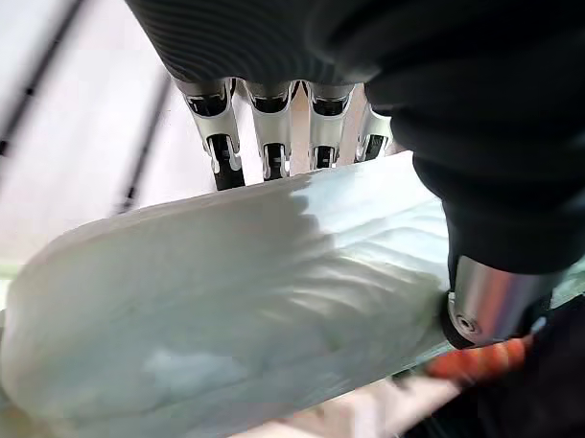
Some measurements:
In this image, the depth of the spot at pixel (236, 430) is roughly 0.095 m.
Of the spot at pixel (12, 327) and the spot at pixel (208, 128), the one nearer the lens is the spot at pixel (12, 327).
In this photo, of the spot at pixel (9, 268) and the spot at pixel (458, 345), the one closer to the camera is the spot at pixel (458, 345).
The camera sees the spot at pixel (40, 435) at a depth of 0.085 m.
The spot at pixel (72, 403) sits 0.081 m from the camera.
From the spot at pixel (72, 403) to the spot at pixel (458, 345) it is 0.120 m.
